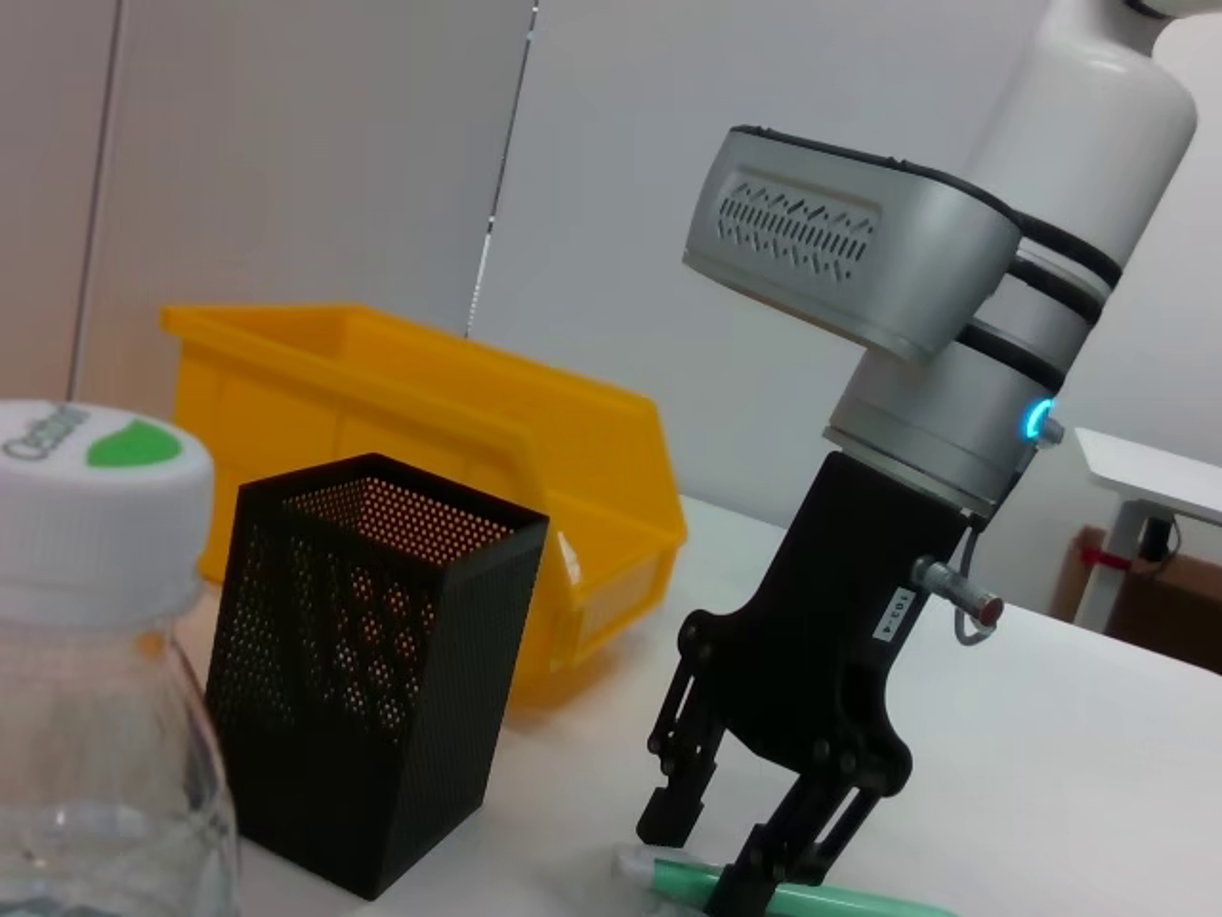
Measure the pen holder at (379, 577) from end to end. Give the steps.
Actual span ≈ 13.2 cm
Endpoints: (309, 868), (403, 466)
Span in pixels = √((403 - 309)² + (868 - 466)²) = 413 px
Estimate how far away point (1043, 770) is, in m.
0.558
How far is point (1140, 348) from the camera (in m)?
2.600
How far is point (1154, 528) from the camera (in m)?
2.188
